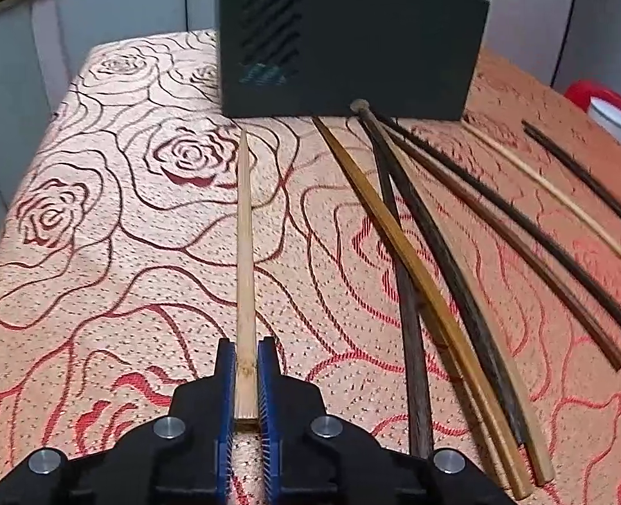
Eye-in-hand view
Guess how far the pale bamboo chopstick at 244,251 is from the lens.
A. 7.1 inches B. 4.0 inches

A. 7.1 inches

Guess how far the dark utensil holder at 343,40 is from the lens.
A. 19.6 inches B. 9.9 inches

B. 9.9 inches

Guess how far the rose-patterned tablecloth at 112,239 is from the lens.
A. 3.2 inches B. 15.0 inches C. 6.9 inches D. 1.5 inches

C. 6.9 inches

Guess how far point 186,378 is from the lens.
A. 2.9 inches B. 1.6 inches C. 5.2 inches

C. 5.2 inches

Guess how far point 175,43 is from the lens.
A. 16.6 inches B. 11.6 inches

A. 16.6 inches

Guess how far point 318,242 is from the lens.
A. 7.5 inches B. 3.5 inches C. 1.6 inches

A. 7.5 inches

